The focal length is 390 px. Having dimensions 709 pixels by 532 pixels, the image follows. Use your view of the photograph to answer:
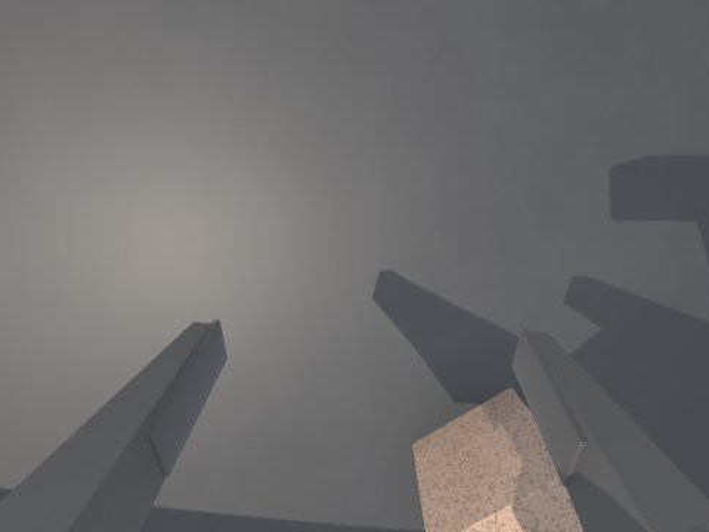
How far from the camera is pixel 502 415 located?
0.633 feet

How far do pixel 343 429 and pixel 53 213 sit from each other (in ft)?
0.641

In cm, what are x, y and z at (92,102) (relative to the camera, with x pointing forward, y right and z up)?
(21.1, -13.5, 8.4)

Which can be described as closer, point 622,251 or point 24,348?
point 622,251

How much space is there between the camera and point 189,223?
0.214 m

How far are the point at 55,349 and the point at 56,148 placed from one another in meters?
0.109

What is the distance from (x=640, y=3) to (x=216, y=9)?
0.695 ft

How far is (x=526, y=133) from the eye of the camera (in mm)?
197

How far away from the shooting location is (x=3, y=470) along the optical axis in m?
0.237

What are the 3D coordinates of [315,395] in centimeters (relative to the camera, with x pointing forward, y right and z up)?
(22.0, -2.1, -7.2)

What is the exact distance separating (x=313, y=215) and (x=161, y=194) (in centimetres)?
8.1

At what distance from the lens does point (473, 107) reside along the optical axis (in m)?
0.198

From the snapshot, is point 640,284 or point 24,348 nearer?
point 640,284

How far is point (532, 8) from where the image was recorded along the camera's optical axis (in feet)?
0.626

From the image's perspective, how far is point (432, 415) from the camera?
21.7 centimetres

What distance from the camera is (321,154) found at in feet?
0.674
